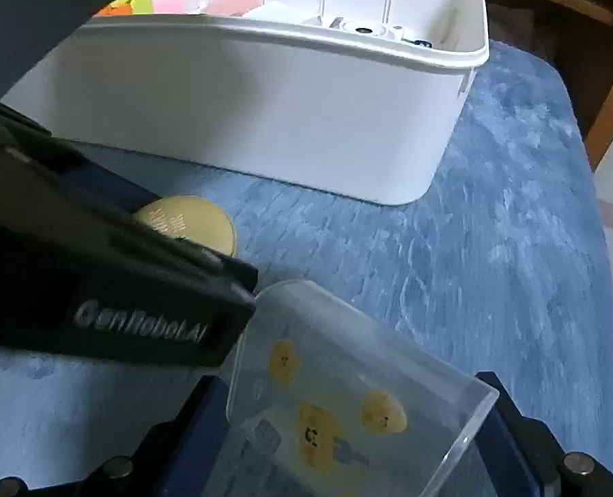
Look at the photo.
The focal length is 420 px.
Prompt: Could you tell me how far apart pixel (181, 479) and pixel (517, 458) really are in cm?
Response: Around 7.2 cm, point to point.

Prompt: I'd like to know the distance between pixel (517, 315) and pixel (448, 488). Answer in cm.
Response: Best guess: 7.8 cm.

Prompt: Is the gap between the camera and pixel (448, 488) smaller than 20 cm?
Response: yes

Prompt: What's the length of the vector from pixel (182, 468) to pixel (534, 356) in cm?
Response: The distance is about 13.5 cm.

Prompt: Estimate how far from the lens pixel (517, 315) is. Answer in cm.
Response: Approximately 15.7 cm.

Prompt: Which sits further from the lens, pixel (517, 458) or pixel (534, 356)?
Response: Probably pixel (534, 356).

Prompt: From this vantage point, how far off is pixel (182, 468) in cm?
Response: 7.8 cm, roughly.

